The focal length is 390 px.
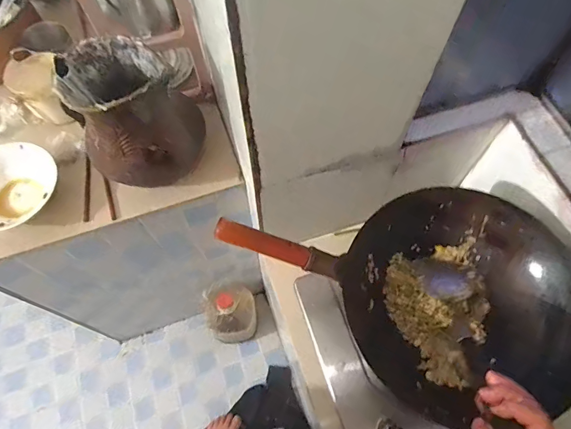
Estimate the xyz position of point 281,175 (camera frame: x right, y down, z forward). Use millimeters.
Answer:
(-6, -61, 616)

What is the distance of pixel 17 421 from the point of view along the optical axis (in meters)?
1.242

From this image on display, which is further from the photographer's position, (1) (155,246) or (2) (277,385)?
(2) (277,385)

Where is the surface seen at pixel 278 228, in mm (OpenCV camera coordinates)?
(-14, 29, 807)

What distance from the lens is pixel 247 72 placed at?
42.0 centimetres

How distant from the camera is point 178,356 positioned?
1.324m

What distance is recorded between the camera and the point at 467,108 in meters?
0.712

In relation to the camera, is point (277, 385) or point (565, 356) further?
point (277, 385)

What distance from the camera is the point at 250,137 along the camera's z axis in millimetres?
515

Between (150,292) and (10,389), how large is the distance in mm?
662

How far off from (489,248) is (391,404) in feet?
1.081

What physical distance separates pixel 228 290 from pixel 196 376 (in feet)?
1.297

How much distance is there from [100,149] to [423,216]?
0.554 m

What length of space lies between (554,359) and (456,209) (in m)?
0.274

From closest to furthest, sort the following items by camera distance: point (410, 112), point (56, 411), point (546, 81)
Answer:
point (410, 112), point (546, 81), point (56, 411)

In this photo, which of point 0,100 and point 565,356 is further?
point 0,100

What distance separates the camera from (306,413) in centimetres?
124.4

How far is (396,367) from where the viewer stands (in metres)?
0.732

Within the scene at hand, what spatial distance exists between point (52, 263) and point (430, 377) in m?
0.713

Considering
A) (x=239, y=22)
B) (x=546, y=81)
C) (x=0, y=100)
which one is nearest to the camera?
(x=239, y=22)

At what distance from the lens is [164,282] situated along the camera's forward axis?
102.2cm

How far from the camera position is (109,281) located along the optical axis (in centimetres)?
91.8

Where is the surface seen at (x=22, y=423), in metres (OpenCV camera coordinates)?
(-0.814, 0.648, 1.245)
